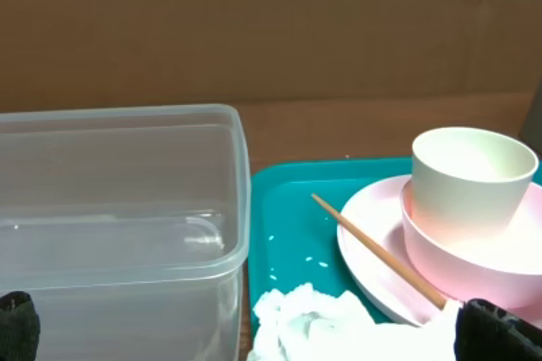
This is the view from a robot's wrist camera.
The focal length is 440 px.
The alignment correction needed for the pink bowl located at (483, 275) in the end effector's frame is 14.0 centimeters right and 10.4 centimeters down.
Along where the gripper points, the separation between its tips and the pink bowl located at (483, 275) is 13.3 centimeters.
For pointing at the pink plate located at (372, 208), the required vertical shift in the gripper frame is down.
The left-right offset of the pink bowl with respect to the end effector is 14.0 centimeters right.
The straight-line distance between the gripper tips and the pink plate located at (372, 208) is 29.9 centimeters.
